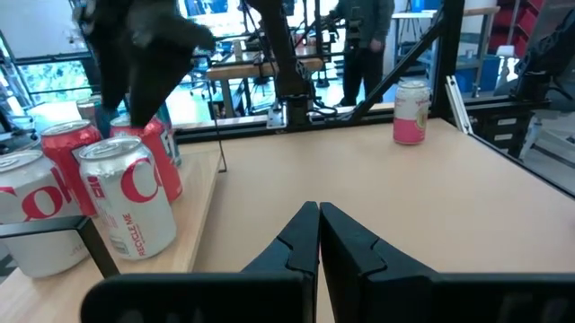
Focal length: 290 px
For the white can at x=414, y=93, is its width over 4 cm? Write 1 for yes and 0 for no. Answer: 1
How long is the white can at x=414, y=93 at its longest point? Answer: Measured end to end, the white can at x=414, y=93 is approximately 13 cm.
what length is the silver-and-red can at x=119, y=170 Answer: End to end, the silver-and-red can at x=119, y=170 spans about 13 cm.
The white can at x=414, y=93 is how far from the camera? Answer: The white can at x=414, y=93 is at a depth of 56 cm.
